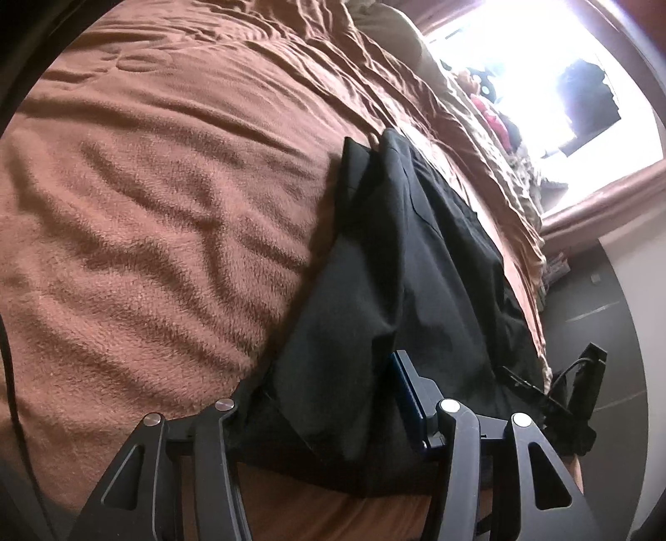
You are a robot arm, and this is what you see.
Work out how far the spot at (x=272, y=499) is from the camera's viewpoint. (Unit: cm) Return JSON.
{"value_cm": 8.0}

What is the depth value of the spot at (x=175, y=420)? (Unit: cm) Return JSON.
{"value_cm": 6.8}

Who's closer to the camera, the spot at (x=187, y=289) or the spot at (x=286, y=173)? Return JSON.
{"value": "spot at (x=187, y=289)"}

